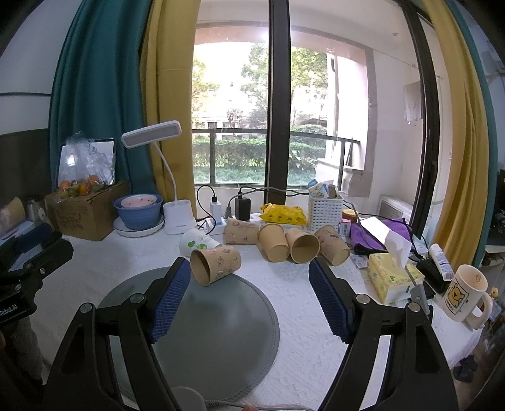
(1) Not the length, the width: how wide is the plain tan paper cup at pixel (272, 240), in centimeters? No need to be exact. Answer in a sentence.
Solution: The span of the plain tan paper cup at pixel (272, 240) from edge to edge is 6 cm.
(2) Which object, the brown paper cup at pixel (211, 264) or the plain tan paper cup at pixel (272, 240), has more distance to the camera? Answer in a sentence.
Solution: Ranking the brown paper cup at pixel (211, 264) and the plain tan paper cup at pixel (272, 240) by depth, the farther comes out as the plain tan paper cup.
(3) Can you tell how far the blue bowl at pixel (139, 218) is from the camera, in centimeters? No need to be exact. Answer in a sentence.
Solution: The estimated depth of the blue bowl at pixel (139, 218) from the camera is 50 cm.
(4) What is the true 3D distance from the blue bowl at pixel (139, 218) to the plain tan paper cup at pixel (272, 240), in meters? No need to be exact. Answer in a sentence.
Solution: The 3D distance between the blue bowl at pixel (139, 218) and the plain tan paper cup at pixel (272, 240) comes to 0.38 m.
